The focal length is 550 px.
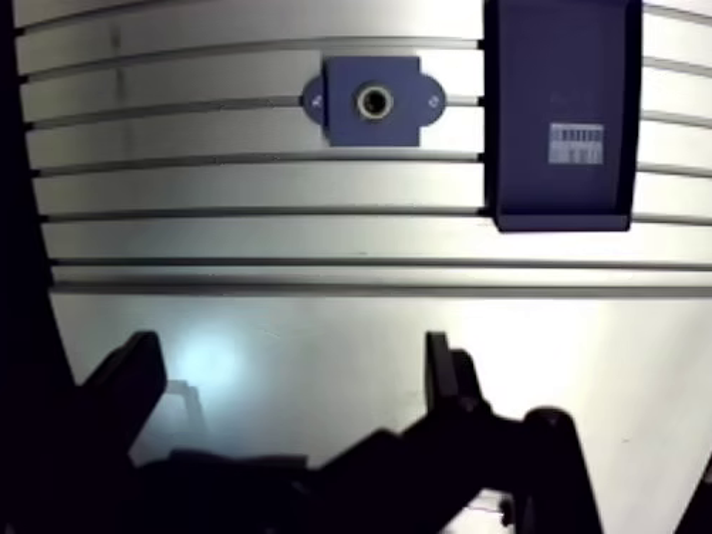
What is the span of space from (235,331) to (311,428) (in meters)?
0.14

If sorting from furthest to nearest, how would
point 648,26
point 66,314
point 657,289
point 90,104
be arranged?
1. point 66,314
2. point 657,289
3. point 90,104
4. point 648,26

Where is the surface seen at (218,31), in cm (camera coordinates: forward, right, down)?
(43.1, -12.1, -20.4)

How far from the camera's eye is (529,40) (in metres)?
0.41

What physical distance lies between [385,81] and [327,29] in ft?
0.23

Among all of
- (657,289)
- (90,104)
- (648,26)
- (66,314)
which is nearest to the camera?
(648,26)

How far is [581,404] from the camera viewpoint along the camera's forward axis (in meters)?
0.55

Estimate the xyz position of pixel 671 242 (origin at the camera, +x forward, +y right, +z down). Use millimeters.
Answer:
(476, 312, -27)

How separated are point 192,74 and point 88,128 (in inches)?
4.79

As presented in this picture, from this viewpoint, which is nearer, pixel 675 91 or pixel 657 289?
pixel 675 91

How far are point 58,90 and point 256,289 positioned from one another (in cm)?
28.4

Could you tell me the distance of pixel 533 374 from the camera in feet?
1.75

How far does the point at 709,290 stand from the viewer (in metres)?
0.49

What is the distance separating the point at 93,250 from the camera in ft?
1.71

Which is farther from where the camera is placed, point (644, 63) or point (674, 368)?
point (674, 368)

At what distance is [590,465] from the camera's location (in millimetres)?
581

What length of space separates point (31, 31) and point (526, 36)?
0.47m

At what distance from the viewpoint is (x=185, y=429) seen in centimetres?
59.2

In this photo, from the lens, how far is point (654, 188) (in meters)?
0.46

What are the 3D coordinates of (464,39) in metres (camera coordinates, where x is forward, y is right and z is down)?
(0.423, 0.088, -0.192)

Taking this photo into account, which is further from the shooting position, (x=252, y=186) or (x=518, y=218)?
(x=252, y=186)

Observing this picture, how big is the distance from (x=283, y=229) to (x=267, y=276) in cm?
5.1

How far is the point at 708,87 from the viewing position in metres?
0.41
